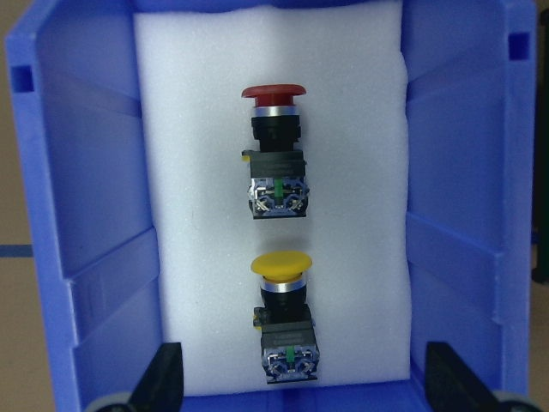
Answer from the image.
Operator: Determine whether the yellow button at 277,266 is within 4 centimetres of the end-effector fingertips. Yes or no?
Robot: No.
